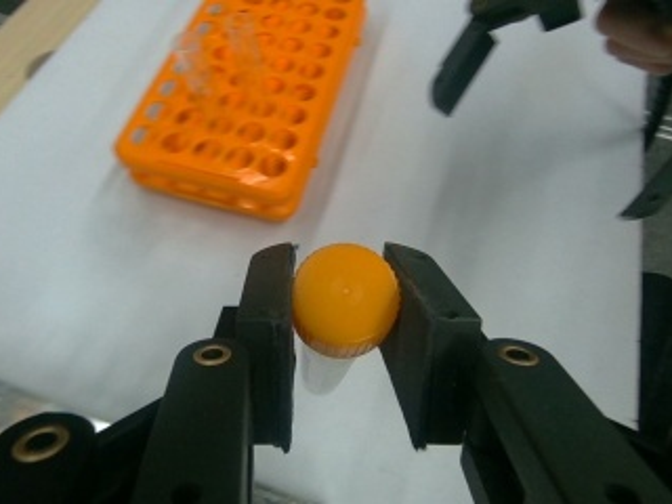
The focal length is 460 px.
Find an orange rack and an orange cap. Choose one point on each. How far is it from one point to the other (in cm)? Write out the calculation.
Orange rack: at (223, 131), depth ~ 31.2 cm
Orange cap: at (347, 299), depth ~ 7.9 cm
Gap in the image plane ~ 10.8 cm
Depth gap = 31.2 - 7.9 = 23.3 cm
Distance = sqrt(gap in the image plane**2 + depth gap**2) = sqrt(10.8**2 + 23.3**2) = 25.7 cm
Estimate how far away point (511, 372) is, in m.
0.067
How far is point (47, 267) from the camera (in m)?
0.310
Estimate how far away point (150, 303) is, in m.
0.298
